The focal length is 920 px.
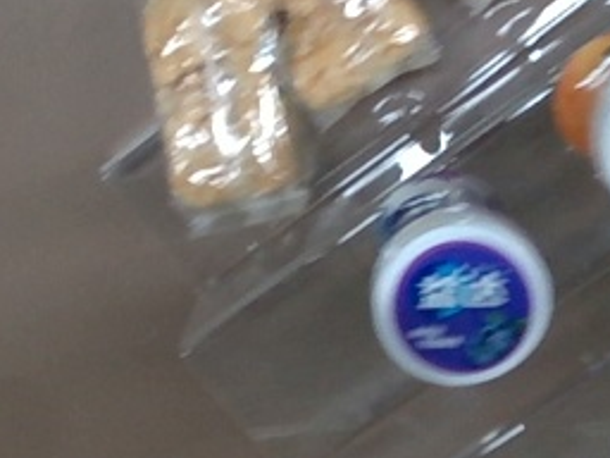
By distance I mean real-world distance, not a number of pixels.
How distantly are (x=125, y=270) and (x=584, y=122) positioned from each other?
0.259 meters

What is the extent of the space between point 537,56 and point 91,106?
0.720 ft

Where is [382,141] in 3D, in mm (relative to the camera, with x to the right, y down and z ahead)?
(37, -43, 445)

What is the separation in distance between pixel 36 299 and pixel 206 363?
9.5cm

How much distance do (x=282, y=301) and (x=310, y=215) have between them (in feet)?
0.162

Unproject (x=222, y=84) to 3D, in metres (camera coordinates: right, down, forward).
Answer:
(-0.036, -0.063, 0.396)

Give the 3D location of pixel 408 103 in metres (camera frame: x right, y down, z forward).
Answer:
(0.050, -0.060, 0.439)

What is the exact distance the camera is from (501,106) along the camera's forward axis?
0.436 m

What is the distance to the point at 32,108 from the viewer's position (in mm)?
460

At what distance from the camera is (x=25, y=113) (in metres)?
0.461

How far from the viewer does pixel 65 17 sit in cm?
44.7

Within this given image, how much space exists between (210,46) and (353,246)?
129 millimetres

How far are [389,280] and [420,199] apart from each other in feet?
0.190

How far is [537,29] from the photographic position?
1.401 ft

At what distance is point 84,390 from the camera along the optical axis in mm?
500

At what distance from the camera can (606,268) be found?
1.478 ft

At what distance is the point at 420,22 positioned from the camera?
382 mm

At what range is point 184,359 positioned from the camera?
0.491m
